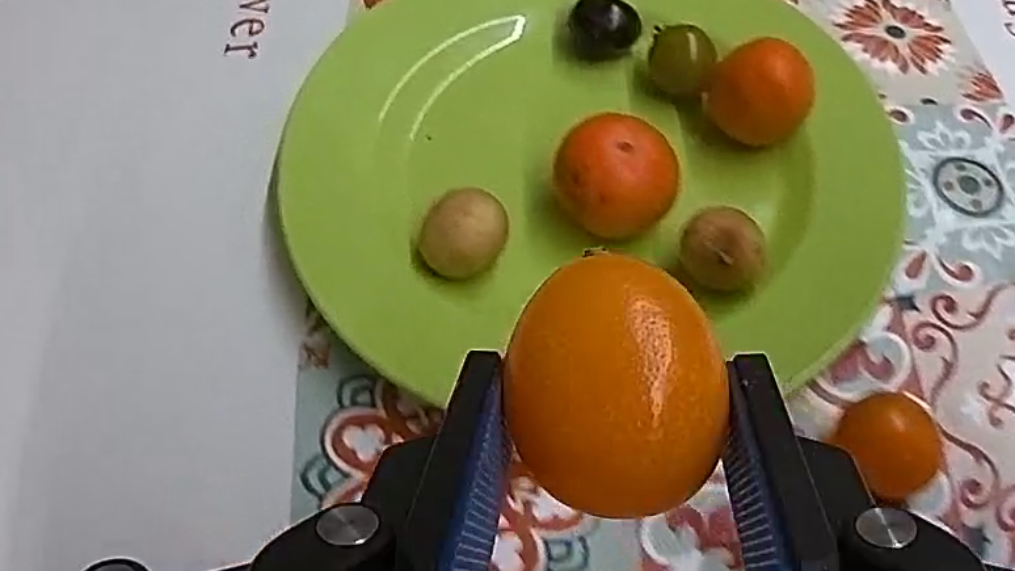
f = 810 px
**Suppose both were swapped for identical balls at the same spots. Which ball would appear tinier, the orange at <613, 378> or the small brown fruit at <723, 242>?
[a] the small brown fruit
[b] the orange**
[a] the small brown fruit

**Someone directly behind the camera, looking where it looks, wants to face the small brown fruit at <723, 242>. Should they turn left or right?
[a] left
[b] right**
[b] right

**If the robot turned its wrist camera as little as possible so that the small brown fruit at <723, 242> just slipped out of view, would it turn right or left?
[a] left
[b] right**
[a] left

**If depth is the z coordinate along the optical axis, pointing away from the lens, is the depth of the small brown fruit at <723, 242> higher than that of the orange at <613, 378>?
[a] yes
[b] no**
[a] yes

